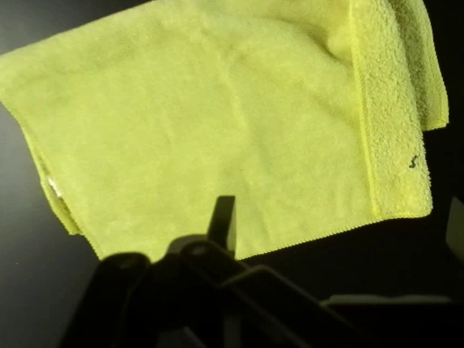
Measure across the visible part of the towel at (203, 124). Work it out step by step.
Actual size ≈ 30.6 cm
Edges: (35, 163), (439, 70)
Size in pixels = sqrt((439 - 35)^2 + (163 - 70)^2) = 415 px
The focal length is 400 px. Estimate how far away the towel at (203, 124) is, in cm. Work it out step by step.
Depth = focal length * actual size / size in pixels = 400 * 30.6 / 415 = 29.5 cm
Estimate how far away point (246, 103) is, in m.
0.286
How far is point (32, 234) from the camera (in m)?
0.337
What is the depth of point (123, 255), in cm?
10.8
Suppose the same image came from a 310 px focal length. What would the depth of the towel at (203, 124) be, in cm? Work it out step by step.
Depth = focal length * actual size / size in pixels = 310 * 30.6 / 415 = 22.9 cm
